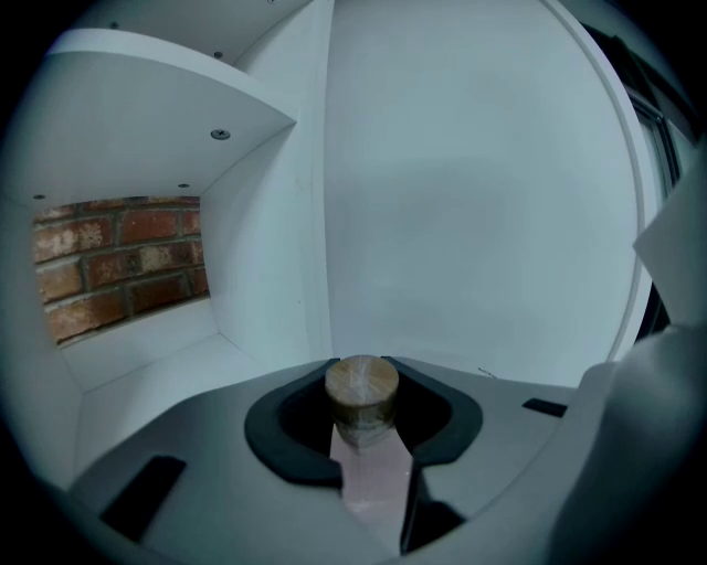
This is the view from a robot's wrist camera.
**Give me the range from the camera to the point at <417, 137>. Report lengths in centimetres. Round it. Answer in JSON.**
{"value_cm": 30}

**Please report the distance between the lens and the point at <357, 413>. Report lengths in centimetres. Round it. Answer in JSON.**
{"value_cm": 6}

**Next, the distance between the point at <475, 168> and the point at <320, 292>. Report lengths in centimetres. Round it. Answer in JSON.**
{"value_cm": 41}

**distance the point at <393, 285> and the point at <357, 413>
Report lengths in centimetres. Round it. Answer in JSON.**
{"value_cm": 36}

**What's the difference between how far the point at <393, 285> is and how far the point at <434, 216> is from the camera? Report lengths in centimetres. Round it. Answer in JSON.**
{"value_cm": 7}

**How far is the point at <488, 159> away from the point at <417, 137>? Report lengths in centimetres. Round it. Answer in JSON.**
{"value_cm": 17}

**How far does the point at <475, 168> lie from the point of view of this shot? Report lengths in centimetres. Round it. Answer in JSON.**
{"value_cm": 27}

